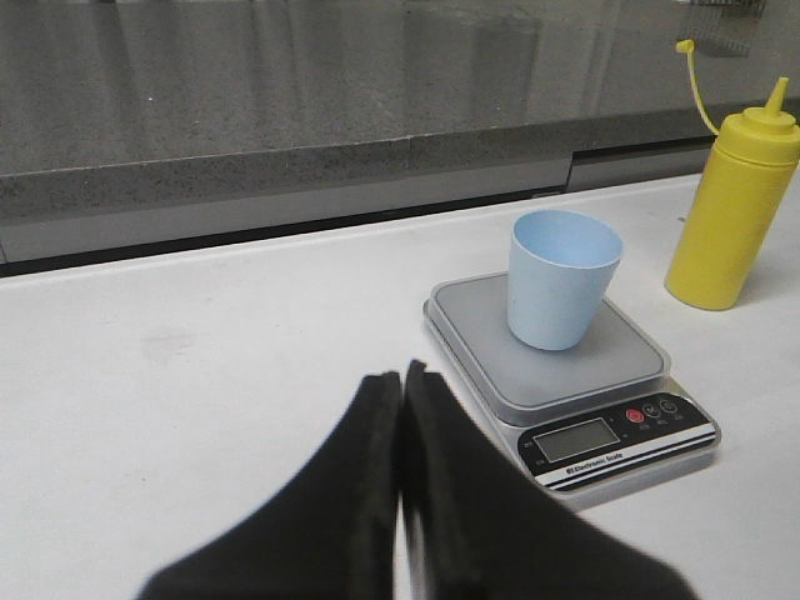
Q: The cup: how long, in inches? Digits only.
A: 4.0
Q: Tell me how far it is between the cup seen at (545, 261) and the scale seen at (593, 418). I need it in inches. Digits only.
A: 4.5
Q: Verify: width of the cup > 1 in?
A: Yes
